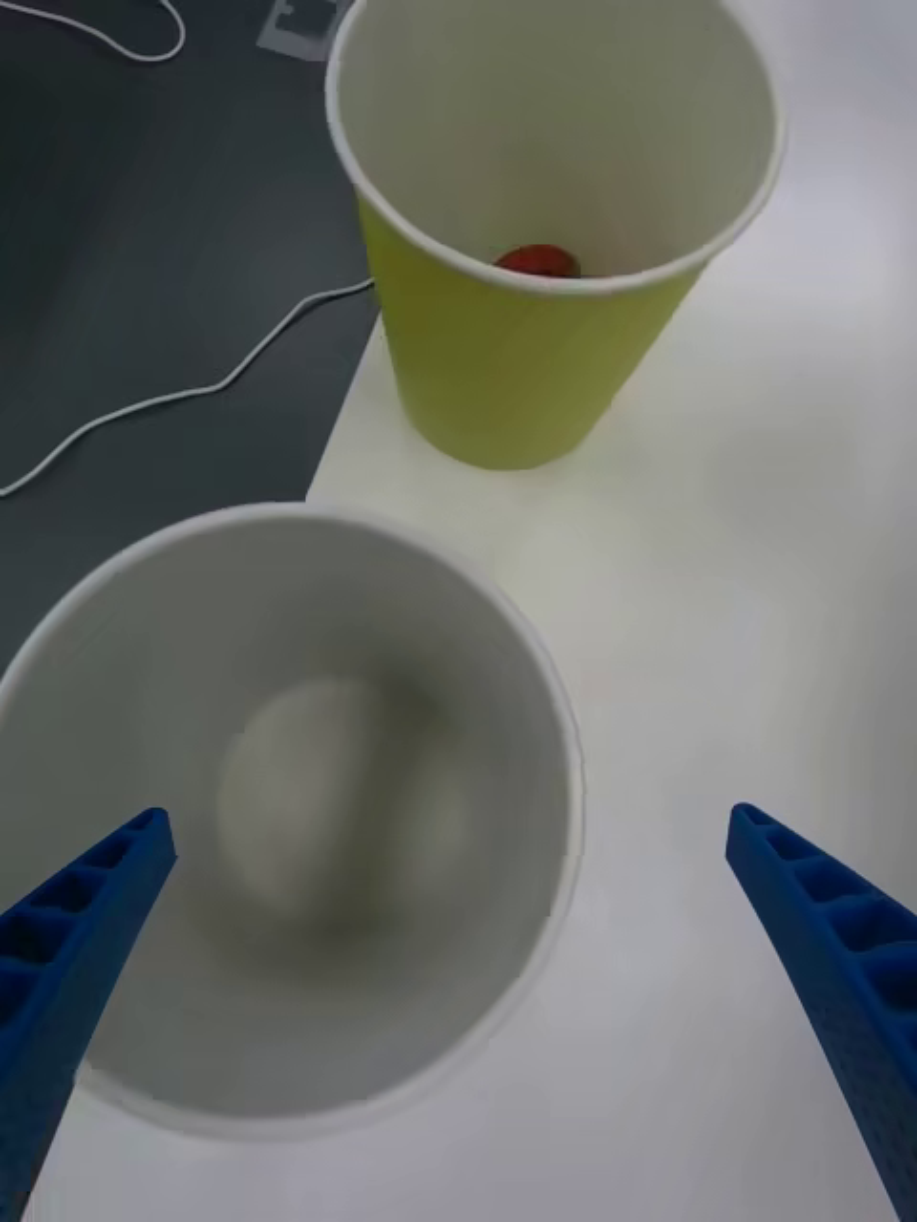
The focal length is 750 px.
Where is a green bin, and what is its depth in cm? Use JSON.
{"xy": [509, 373], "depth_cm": 38.6}
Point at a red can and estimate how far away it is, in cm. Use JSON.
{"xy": [535, 258], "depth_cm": 50.7}
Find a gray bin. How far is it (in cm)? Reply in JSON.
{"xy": [554, 764], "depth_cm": 27.6}
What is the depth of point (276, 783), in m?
0.47
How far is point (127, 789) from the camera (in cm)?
36.2
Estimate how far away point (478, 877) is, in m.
0.38
